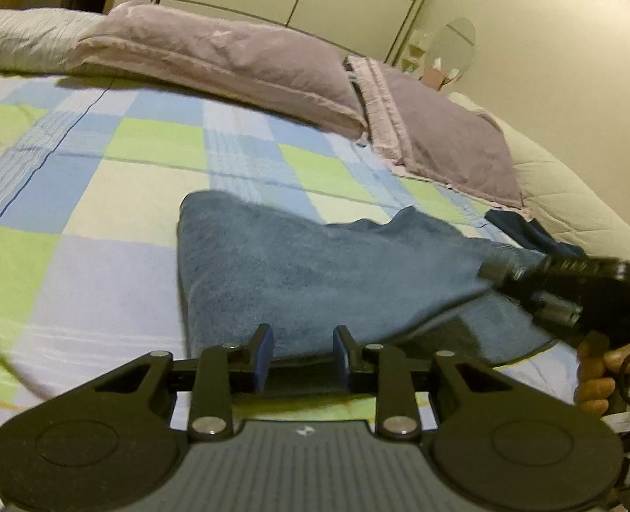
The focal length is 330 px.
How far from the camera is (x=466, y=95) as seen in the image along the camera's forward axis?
1.569 meters

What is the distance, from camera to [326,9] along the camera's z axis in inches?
65.64

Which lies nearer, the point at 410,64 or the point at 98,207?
the point at 98,207

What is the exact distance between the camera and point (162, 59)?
506 millimetres

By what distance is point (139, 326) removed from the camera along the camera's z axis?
212mm

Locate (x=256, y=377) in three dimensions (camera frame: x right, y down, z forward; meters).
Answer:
(-0.018, 0.037, 0.094)

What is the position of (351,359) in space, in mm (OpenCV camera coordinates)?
(12, 34, 105)

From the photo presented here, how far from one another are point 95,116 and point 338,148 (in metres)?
0.496

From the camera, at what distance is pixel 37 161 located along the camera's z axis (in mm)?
287

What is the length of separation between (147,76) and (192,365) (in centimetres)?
68.4

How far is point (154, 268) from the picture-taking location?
0.858 feet

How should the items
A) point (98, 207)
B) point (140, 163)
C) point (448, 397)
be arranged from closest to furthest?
point (448, 397) → point (98, 207) → point (140, 163)

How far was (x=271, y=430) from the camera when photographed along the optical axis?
0.200ft

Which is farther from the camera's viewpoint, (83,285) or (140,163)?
(140,163)

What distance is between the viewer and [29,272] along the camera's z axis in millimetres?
190

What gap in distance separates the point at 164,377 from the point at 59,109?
56.7 cm

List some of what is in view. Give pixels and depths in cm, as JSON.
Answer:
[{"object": "bed", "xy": [92, 201], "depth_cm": 28.7}]

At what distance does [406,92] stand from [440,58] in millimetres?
1220
